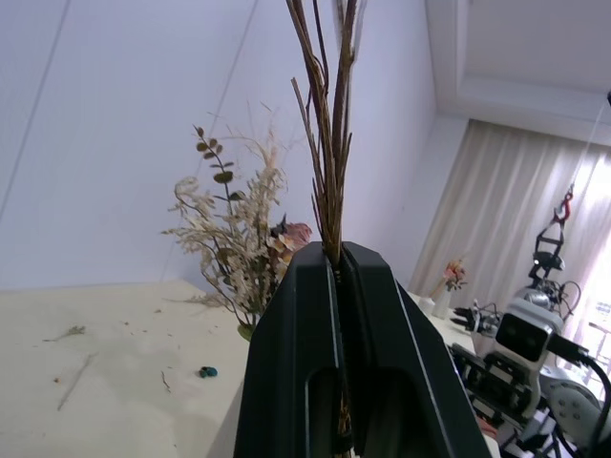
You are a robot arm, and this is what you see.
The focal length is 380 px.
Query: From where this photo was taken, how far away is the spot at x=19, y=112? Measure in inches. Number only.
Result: 20.5
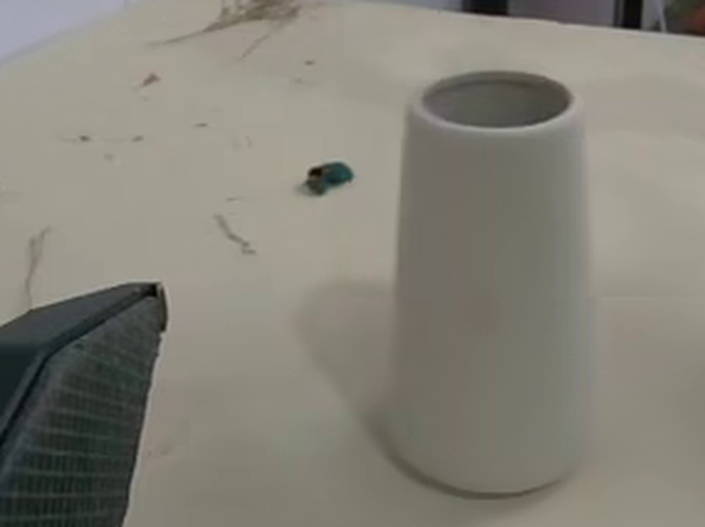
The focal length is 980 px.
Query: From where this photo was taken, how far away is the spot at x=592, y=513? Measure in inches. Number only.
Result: 12.3
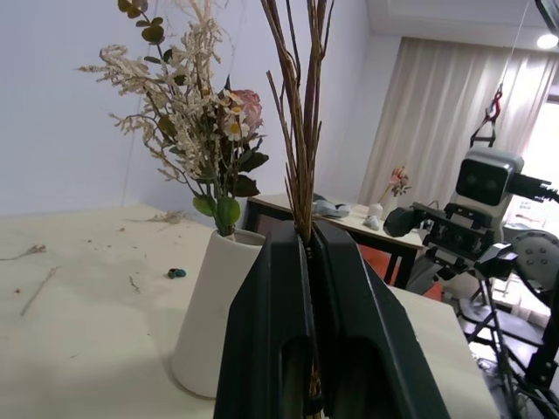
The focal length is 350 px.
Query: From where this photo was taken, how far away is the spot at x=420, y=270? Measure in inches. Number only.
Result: 13.7
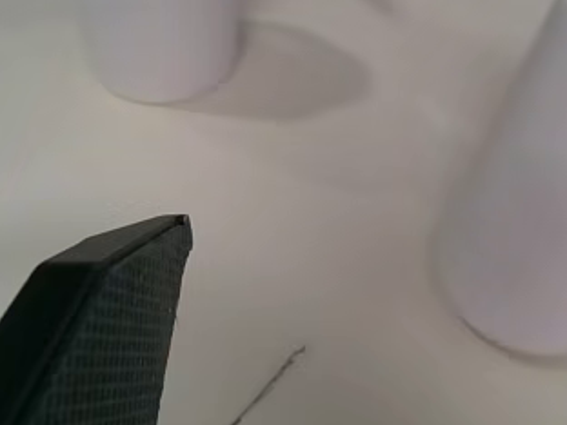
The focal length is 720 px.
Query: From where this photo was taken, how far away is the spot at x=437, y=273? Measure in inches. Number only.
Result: 11.3
